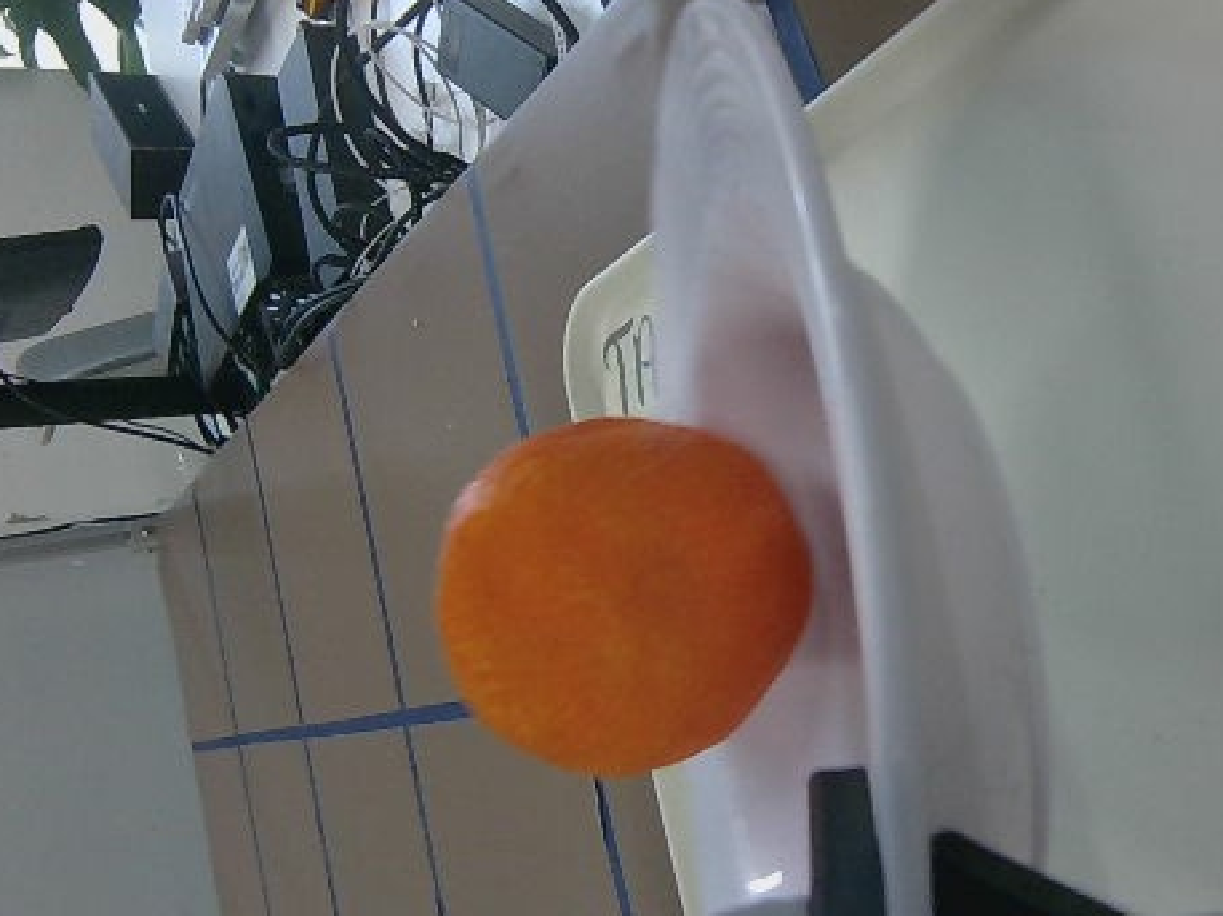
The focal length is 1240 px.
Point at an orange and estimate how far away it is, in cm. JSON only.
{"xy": [623, 570], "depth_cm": 21.0}
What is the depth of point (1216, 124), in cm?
25.1
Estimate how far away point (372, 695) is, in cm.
76.2
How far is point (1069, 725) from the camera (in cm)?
30.0
